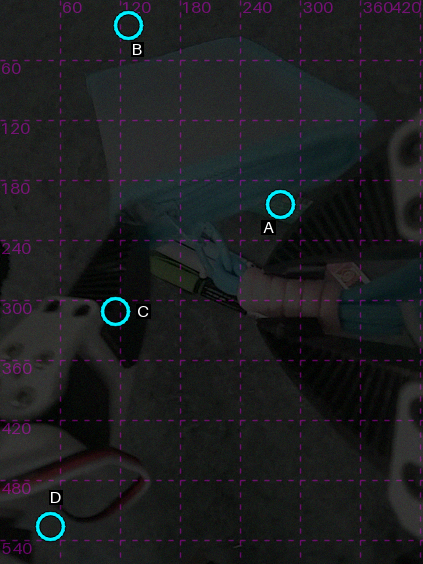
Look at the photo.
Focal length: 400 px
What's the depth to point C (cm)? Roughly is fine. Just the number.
13

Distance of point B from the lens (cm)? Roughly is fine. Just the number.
37

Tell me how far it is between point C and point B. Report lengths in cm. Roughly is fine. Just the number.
35

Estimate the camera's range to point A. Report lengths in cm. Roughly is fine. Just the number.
28

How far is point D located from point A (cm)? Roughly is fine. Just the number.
28

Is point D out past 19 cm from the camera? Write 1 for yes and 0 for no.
1

